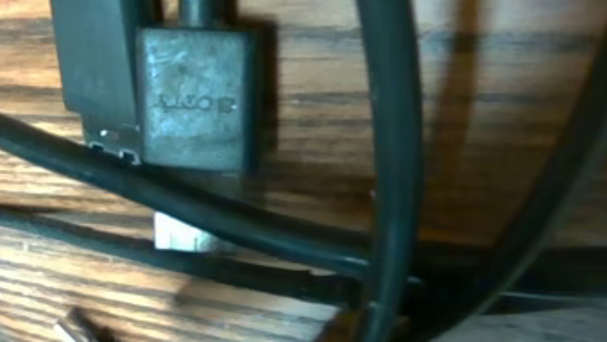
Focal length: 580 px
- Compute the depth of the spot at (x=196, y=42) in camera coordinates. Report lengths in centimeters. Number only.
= 7
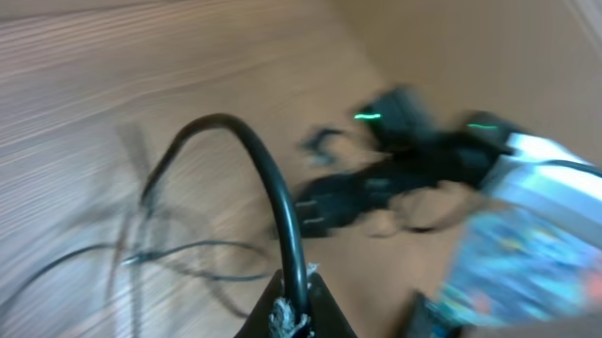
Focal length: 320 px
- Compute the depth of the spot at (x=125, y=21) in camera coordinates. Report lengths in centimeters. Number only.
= 52
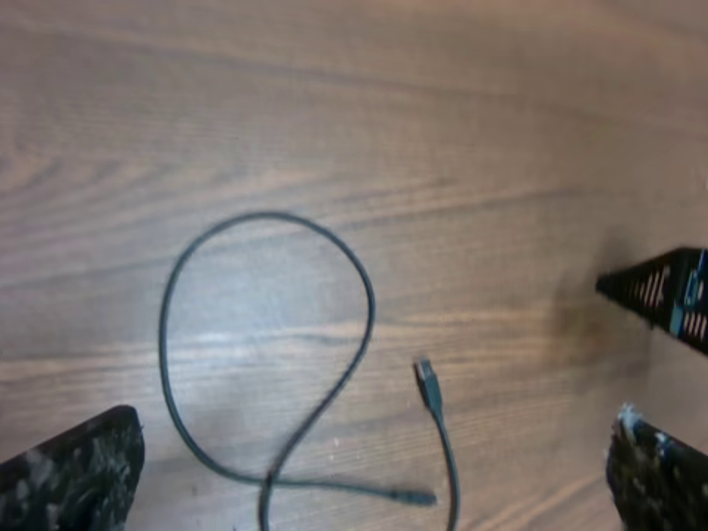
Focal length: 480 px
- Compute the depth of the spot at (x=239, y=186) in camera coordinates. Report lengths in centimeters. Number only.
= 35
